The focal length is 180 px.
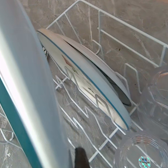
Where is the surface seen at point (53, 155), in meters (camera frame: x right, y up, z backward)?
(-0.011, -0.022, -0.066)

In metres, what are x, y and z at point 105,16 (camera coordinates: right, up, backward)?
(0.060, 0.181, -0.508)

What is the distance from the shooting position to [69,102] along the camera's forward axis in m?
0.414

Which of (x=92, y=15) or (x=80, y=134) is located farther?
(x=92, y=15)

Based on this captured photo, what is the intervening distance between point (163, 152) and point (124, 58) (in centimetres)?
23.9

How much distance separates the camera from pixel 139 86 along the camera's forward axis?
1.304 ft

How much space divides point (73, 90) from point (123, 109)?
20.0 cm

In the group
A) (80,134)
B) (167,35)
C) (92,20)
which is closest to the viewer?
(80,134)

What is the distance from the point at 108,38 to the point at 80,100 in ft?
0.557

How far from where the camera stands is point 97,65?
251mm

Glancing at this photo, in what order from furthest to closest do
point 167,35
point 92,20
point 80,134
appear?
point 92,20
point 167,35
point 80,134

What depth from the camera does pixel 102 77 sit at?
0.227 meters

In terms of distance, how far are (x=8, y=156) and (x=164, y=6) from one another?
1.640 feet

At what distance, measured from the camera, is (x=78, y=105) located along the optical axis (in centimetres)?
40.6

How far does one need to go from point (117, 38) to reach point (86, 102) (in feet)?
0.578

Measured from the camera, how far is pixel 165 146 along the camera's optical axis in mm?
237

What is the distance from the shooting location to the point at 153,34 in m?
0.449

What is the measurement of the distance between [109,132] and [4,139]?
8.69 inches

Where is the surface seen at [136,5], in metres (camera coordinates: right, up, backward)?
(0.144, 0.205, -0.502)

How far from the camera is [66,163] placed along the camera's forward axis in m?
0.075

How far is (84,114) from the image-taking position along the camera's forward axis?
1.297 ft

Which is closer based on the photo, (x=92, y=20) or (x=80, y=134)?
(x=80, y=134)
